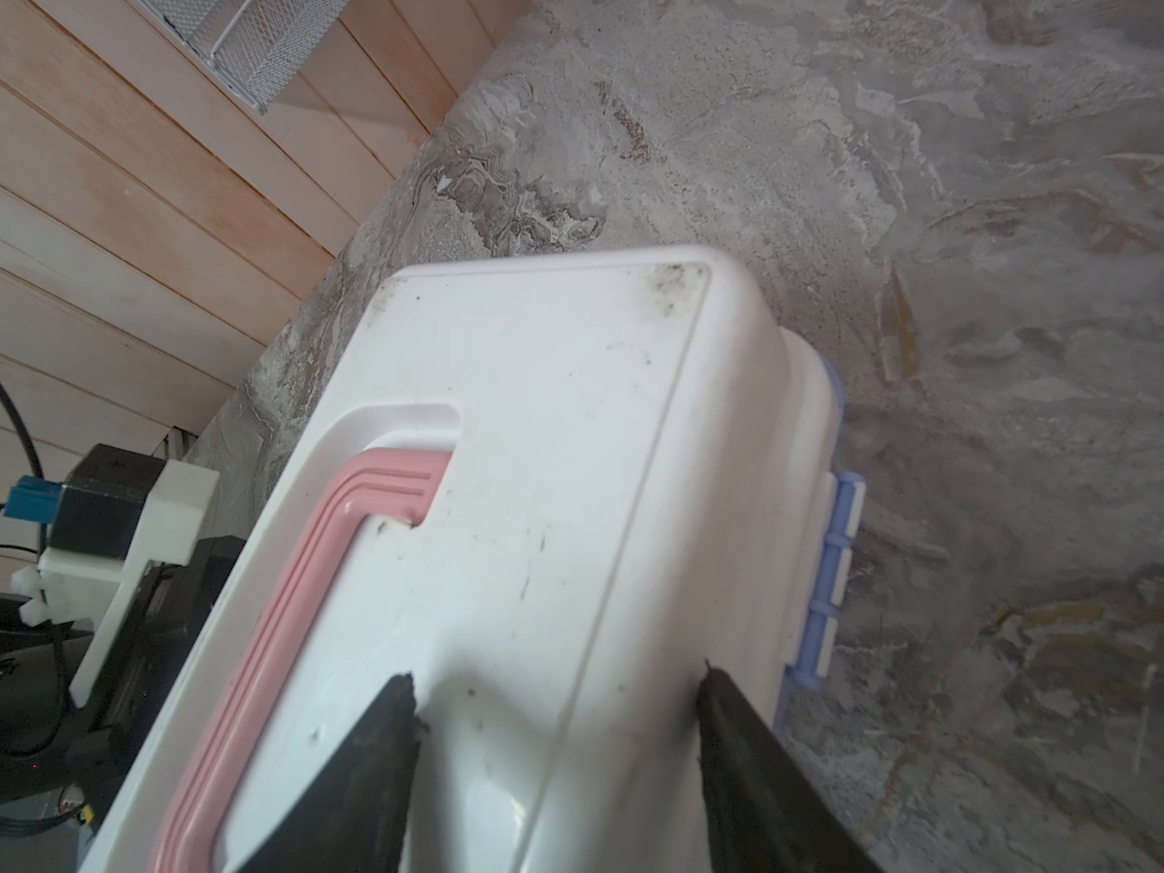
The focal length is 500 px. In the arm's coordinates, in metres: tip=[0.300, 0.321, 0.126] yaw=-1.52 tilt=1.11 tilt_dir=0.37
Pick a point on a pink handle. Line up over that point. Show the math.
Pink handle: at (389, 480)
Where the gripper would land: (540, 703)
Error right in the picture ≈ -0.043 m
Error up in the picture ≈ 0.051 m
Picture right, in the arm's axes = (cos(yaw), sin(yaw)) = (cos(-1.52), sin(-1.52)) = (0.051, -0.999)
Picture up, in the arm's axes = (-sin(yaw), cos(yaw)) = (0.999, 0.051)
Move = error right × picture right + error up × picture up = -0.043 × (0.051, -0.999) + 0.051 × (0.999, 0.051) = (0.049, 0.046) m
Goal = tip + move = (0.300, 0.321) + (0.049, 0.046) = (0.349, 0.367) m
Distance to move = √(0.049² + 0.046²) = 0.067 m
Lined up before the move (within 0.02 m)? 0.067 ≥ 0.02, so no
